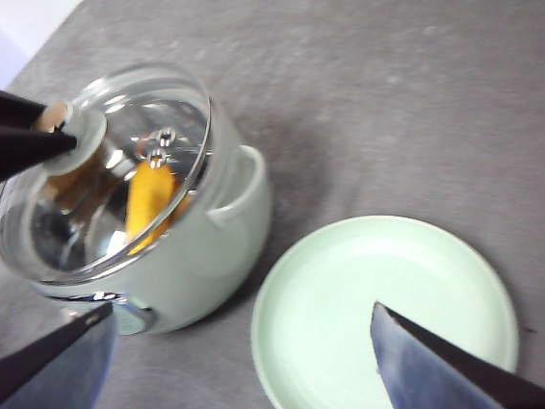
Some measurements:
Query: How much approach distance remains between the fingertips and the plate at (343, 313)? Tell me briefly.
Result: Still 21.5 centimeters.
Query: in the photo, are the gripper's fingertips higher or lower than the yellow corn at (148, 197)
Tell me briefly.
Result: The gripper's fingertips are lower in the photo.
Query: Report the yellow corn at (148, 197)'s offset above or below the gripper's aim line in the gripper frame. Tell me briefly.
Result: Move 5.8 centimeters down.
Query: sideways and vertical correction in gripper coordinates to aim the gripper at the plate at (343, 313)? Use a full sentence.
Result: It's 8.7 centimeters right and 13.5 centimeters down in the gripper's frame.
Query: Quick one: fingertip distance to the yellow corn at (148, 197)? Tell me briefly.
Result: Distance is 33.1 centimeters.
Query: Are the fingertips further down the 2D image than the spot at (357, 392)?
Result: No.
